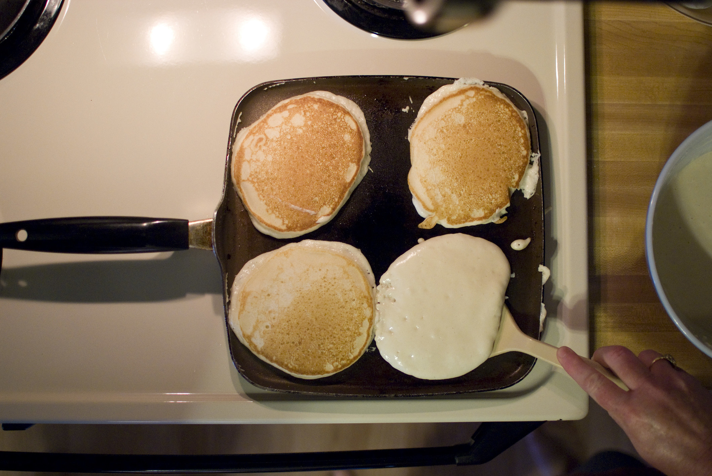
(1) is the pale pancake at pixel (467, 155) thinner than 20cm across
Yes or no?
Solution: yes
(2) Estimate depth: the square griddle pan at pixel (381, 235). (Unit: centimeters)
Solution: around 44.5cm
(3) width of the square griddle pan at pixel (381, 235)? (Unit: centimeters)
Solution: around 31.1cm
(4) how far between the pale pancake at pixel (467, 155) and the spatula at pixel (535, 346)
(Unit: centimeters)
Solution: around 16.5cm
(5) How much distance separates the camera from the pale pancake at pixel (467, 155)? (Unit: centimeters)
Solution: around 44.2cm
